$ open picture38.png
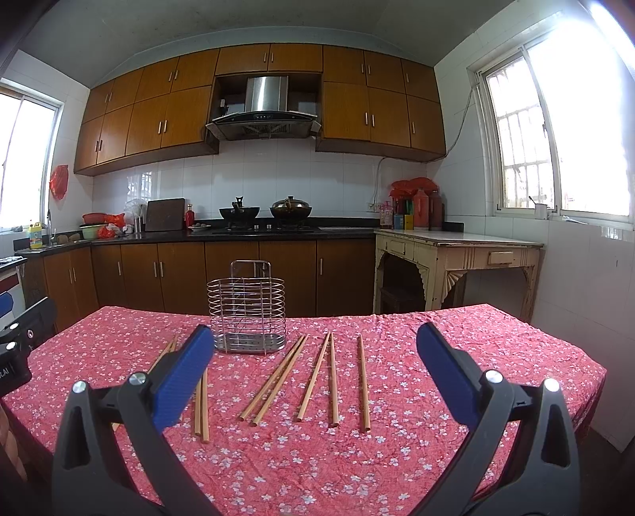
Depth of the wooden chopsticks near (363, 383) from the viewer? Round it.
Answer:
From the look of it, the wooden chopsticks near (363, 383) are 13 in from the camera.
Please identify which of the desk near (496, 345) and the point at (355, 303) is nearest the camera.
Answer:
Between the desk near (496, 345) and the point at (355, 303), the one that comes first in depth is the desk near (496, 345).
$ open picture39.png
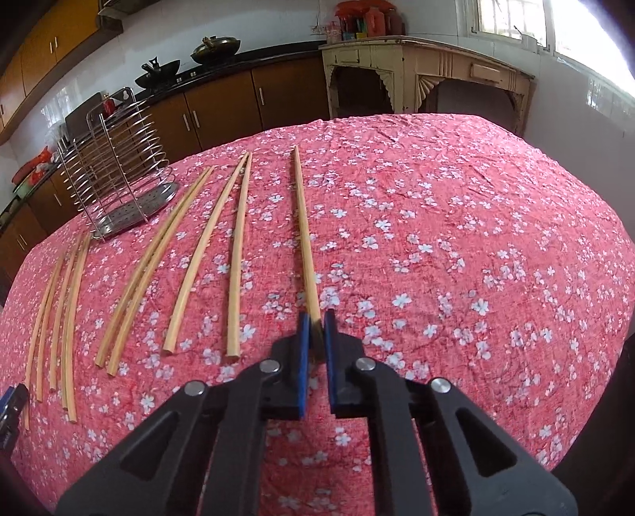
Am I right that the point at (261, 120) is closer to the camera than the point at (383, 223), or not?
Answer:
No
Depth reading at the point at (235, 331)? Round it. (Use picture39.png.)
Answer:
The point at (235, 331) sits 5 in from the camera.
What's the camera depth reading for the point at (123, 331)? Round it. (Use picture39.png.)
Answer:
In camera coordinates, the point at (123, 331) has a depth of 5 in.
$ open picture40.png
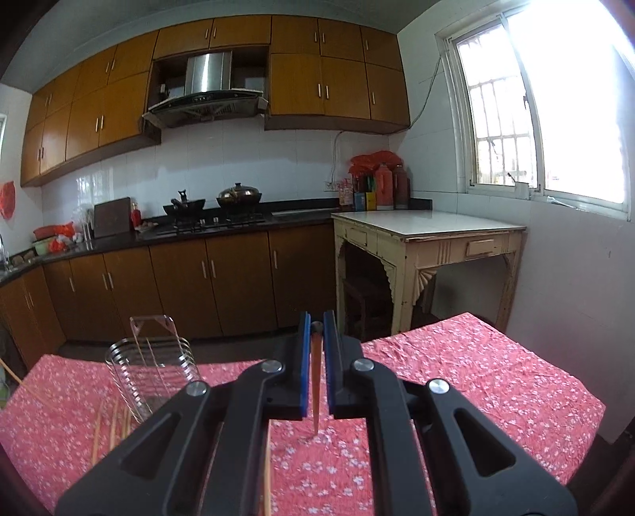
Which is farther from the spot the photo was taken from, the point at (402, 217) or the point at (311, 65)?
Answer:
Comparing the point at (402, 217) with the point at (311, 65), the object at greater depth is the point at (311, 65).
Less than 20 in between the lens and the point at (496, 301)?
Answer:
No
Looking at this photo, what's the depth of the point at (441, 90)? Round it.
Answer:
The point at (441, 90) is at a depth of 47 in.
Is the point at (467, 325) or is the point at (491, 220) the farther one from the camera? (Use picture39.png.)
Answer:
Seen from the camera, of the point at (467, 325) and the point at (491, 220) the further one is the point at (491, 220).
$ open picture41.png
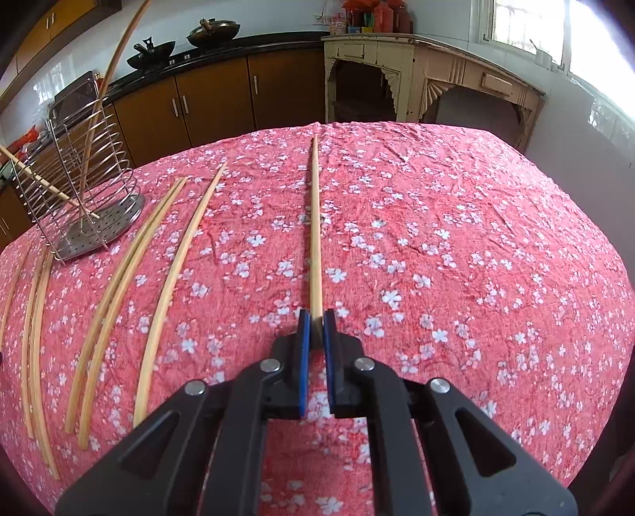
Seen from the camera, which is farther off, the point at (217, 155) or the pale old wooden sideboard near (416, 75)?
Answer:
From the camera's viewpoint, the farther of the point at (217, 155) and the pale old wooden sideboard near (416, 75) is the pale old wooden sideboard near (416, 75).
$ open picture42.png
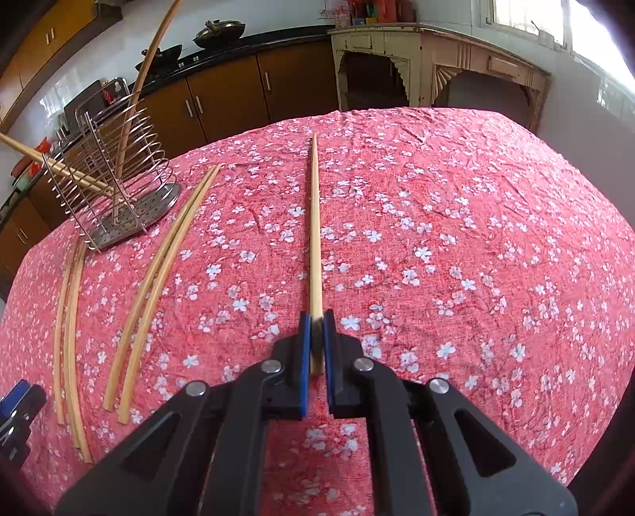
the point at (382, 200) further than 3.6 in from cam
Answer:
Yes
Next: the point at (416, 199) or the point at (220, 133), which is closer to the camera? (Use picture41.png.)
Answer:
Comparing the point at (416, 199) with the point at (220, 133), the nearer to the camera is the point at (416, 199).
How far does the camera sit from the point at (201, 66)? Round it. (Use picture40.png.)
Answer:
From the lens, the point at (201, 66) is about 46 in away.
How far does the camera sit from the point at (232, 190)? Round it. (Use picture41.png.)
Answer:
The estimated depth of the point at (232, 190) from the camera is 8 in.
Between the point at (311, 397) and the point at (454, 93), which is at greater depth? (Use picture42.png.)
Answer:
When the point at (311, 397) and the point at (454, 93) are compared by camera distance, the farther is the point at (454, 93).
